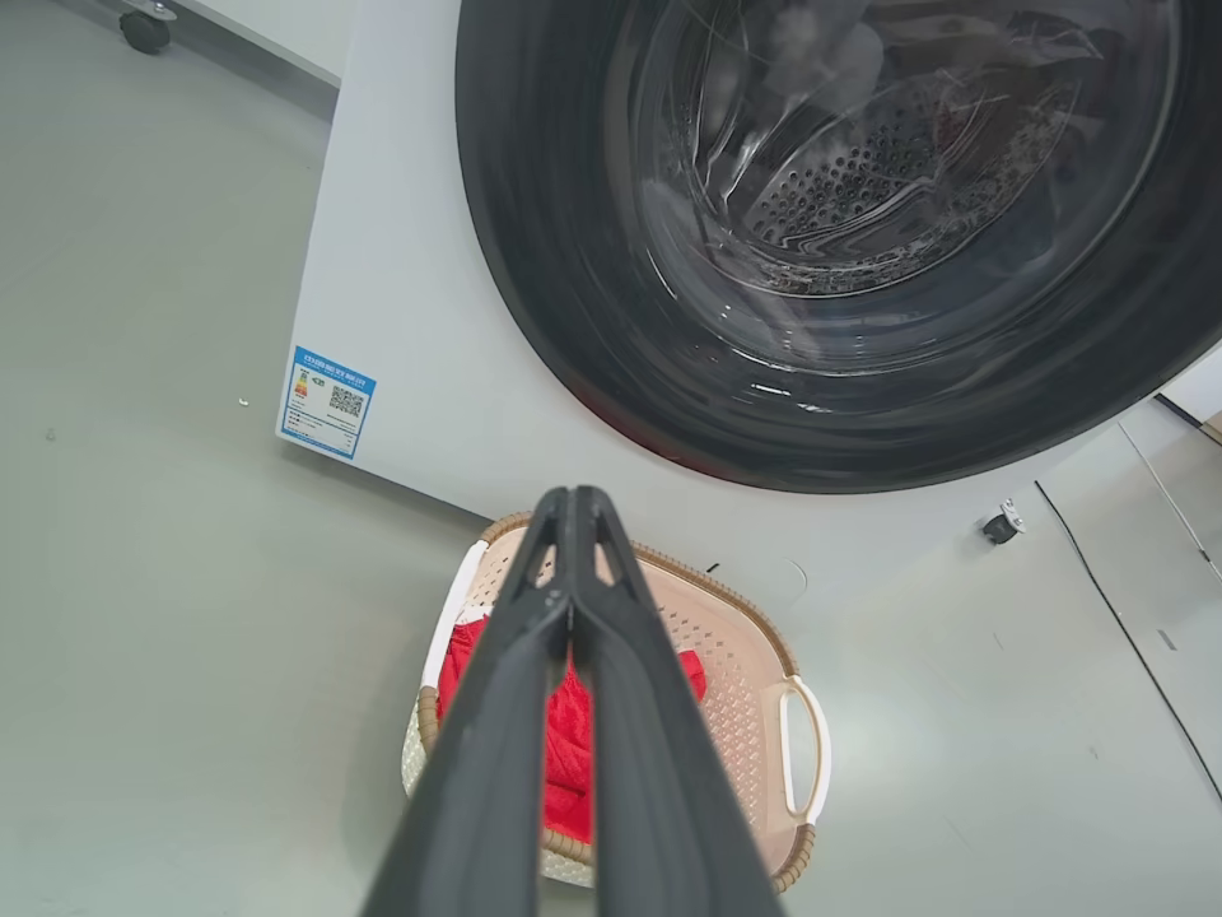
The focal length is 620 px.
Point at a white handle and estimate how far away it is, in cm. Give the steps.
Pixel: (477, 549)
Edges: (424, 686), (478, 541)
Size in pixels = √((478 - 424)² + (686 - 541)²) = 155 px
Physical size ≈ 10.6 cm
Distance = focal length · physical size / size in pixels = 620 · 10.6 / 155 = 42.4 cm
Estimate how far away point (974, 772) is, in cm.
81.0
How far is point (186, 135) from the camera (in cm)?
85.8
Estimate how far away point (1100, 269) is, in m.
0.380
